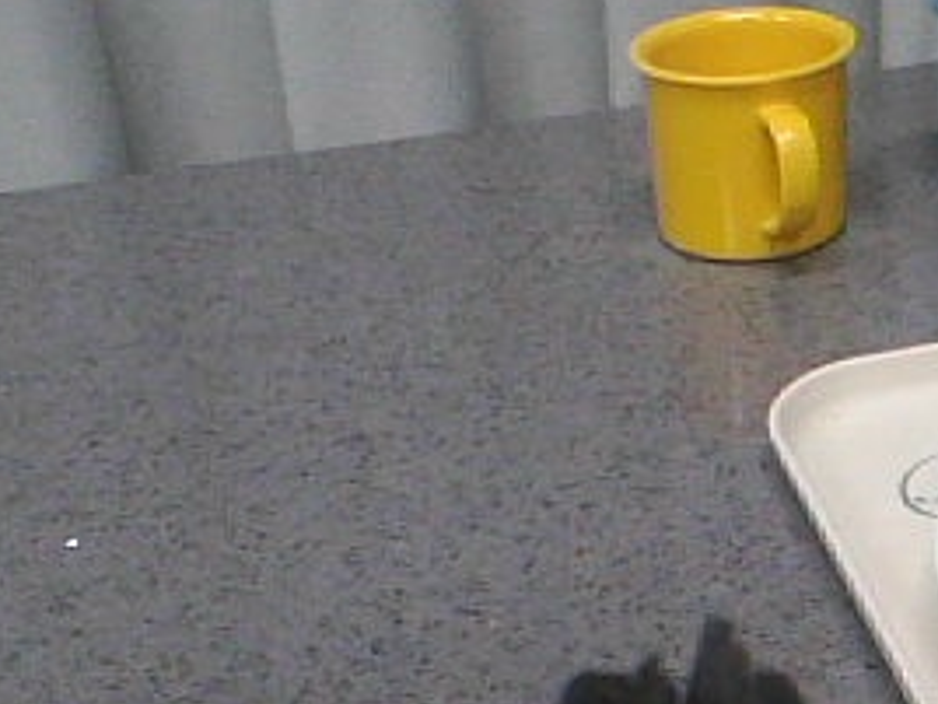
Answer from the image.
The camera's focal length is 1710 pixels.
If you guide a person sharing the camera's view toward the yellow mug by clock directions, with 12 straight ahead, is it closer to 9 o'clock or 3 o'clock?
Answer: 3 o'clock.
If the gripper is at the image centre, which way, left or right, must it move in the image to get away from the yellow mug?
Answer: Left.
